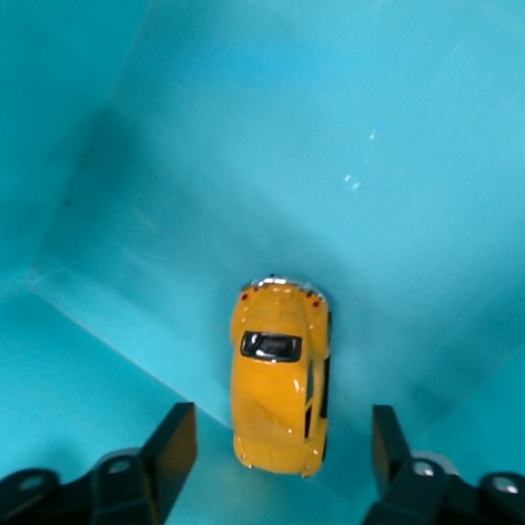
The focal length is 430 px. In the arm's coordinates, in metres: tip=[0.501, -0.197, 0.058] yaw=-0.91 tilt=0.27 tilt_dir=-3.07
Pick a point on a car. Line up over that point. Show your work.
Car: at (280, 379)
Spot straight below the gripper: (300, 377)
Offset right in the picture ≈ -0.009 m
Offset up in the picture ≈ 0.000 m
Picture right, in the arm's axes = (cos(yaw), sin(yaw)) = (cos(-0.91), sin(-0.91)) = (0.614, -0.790)
Picture up, in the arm's axes = (-sin(yaw), cos(yaw)) = (0.790, 0.614)
Move = offset right * picture right + offset up * picture up = -0.009 * (0.614, -0.790) + 0.000 * (0.790, 0.614) = (-0.006, 0.007) m
Target = tip + move = (0.501, -0.197) + (-0.006, 0.007) = (0.495, -0.190) m
Length of the move = sqrt((-0.006)^2 + 0.007^2) = 0.009 m
Already lined up (within 0.02 m)? 0.009 < 0.02, so yes
